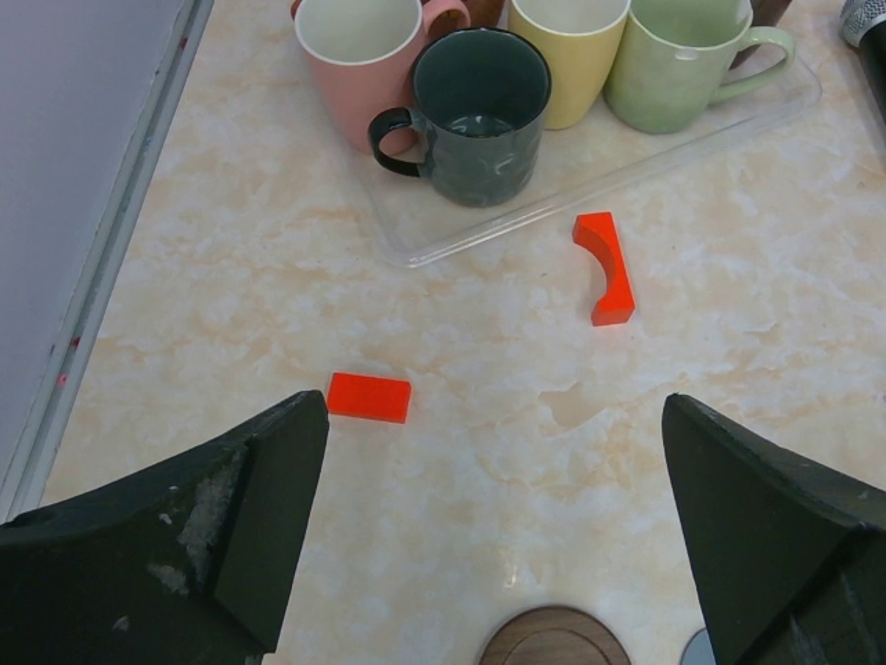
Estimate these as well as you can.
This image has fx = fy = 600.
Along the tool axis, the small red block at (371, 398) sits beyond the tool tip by 0.13 m.
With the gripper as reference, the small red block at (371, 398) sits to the left.
